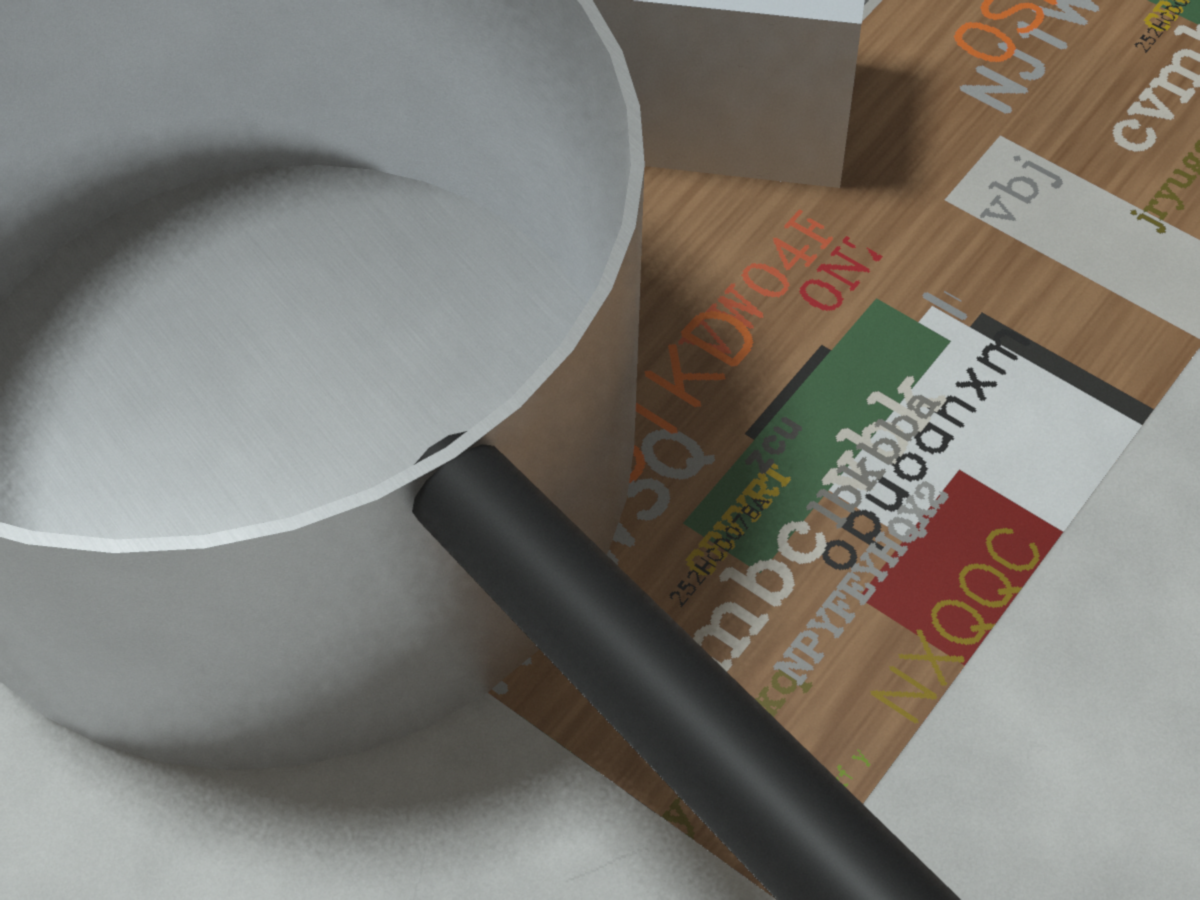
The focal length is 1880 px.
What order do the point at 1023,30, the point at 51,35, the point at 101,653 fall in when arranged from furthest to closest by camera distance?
1. the point at 1023,30
2. the point at 51,35
3. the point at 101,653

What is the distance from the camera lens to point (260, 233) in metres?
0.548

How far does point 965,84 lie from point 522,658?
9.26 inches

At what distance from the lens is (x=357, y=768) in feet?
1.519

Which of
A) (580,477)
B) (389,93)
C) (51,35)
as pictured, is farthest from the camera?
(389,93)

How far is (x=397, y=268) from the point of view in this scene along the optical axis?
0.540 meters

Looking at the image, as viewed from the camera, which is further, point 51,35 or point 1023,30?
point 1023,30

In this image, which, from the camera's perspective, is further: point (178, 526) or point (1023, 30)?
point (1023, 30)

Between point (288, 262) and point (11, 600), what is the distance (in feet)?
0.565

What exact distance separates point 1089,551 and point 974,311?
0.081 metres

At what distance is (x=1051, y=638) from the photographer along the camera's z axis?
0.478 m

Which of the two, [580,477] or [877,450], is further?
[877,450]

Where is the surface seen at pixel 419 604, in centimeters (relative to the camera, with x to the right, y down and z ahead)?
(-4.0, 3.4, 41.4)

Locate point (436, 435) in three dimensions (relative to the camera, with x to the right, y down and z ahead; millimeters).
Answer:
(-44, -4, 509)

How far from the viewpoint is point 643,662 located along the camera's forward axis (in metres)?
0.337

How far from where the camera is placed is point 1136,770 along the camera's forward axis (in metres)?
0.458

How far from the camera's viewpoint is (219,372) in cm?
52.2

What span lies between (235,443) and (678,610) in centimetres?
12.9

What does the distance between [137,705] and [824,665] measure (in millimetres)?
168

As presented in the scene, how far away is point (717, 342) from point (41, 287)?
7.63 inches

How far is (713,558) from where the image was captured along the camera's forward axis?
0.492 metres

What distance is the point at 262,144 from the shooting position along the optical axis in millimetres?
553

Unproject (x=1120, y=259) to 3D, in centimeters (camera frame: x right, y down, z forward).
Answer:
(15.0, -5.5, 54.1)
